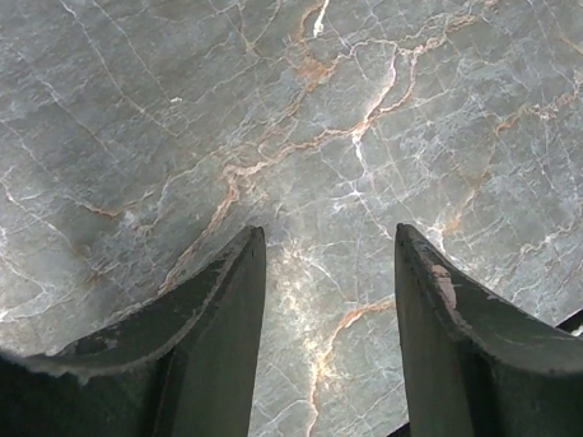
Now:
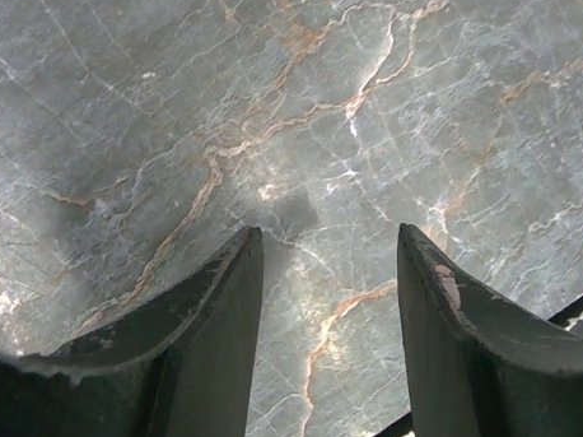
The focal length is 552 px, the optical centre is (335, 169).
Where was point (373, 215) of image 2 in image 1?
[376, 233]
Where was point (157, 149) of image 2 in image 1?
[181, 167]
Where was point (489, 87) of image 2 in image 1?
[483, 117]
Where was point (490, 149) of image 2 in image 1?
[484, 175]
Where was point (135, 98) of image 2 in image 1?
[163, 121]
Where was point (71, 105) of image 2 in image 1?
[107, 125]
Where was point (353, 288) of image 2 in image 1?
[357, 301]
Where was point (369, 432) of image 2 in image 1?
out of view
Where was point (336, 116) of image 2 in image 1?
[343, 141]
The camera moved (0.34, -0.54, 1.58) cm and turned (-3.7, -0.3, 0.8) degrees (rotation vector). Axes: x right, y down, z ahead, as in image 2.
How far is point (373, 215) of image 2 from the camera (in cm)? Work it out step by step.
Match in image 1: (376, 233)
Lens distortion: small
With the camera's turn undone = (376, 233) rotated by (3.7, 0.3, -0.8) degrees = (379, 197)
Disparity in y = 197 - 215 = -18 px
Pixels from centre = 197 - 169 = 28 px
Depth = (focal length * move down - pixels from centre * move ahead) / disparity = (552 * (-0.54) - 28 * 1.58) / (-18) = (-298.08 - 44.24) / (-18) = -342.32 / (-18) = 19.0 cm
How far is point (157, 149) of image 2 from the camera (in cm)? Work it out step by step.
Match in image 1: (181, 167)
Lens distortion: small
With the camera's turn undone = (181, 167) rotated by (3.7, 0.3, -0.8) degrees = (184, 133)
Disparity in x = 184 - 157 = 27 px
Pixels from centre = 184 - 335 = -151 px
Depth = (focal length * move right - pixels from centre * move ahead) / disparity = (552 * 0.34 - (-151) * 1.58) / 27 = (187.68 - (-238.58)) / 27 = 426.26 / 27 = 15.8 cm
